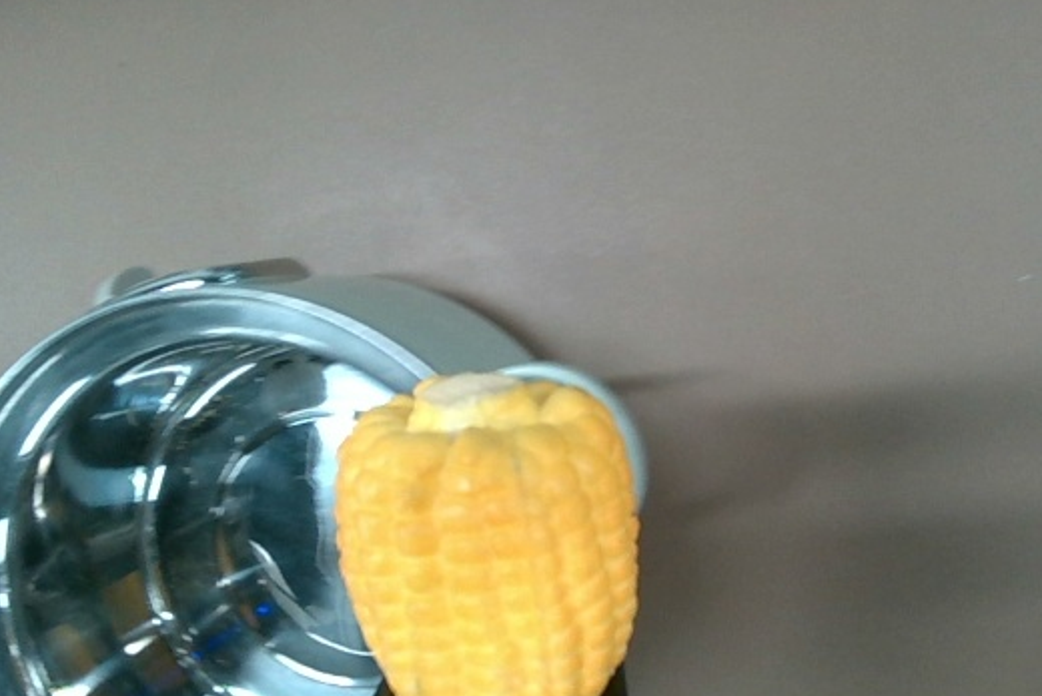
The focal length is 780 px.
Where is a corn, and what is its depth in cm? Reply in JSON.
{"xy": [487, 506], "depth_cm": 10.7}
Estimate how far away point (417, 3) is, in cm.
36.1
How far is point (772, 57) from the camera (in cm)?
33.9
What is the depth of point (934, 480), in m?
0.35
